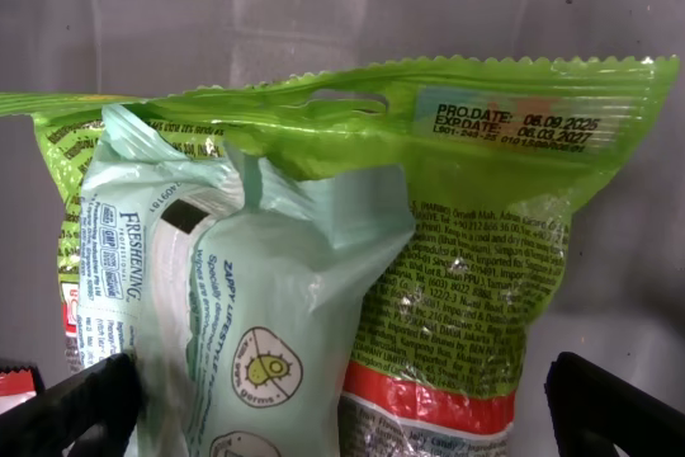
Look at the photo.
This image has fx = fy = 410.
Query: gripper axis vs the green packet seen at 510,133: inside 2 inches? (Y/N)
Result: N
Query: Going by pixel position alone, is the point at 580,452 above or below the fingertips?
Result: below
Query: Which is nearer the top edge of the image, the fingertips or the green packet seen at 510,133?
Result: the green packet seen at 510,133
